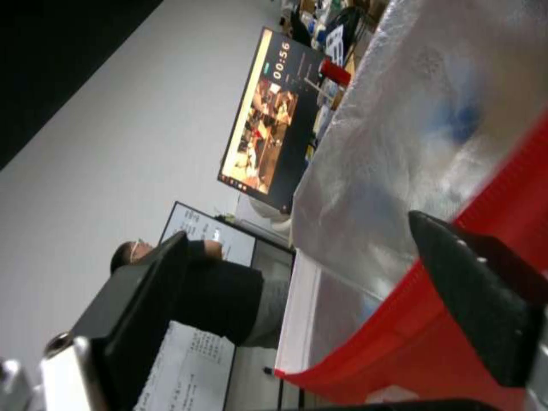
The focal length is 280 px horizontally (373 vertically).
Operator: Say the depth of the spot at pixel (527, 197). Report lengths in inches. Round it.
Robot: 4 in.
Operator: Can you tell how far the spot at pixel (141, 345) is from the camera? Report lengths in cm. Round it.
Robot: 8 cm.
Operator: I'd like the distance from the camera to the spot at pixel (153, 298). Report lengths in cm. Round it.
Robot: 9 cm.
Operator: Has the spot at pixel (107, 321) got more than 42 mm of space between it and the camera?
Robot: Yep.
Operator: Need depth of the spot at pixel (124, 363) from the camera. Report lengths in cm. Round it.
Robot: 7 cm.
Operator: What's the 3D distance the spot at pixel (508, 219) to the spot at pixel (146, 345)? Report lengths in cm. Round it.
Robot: 14 cm.
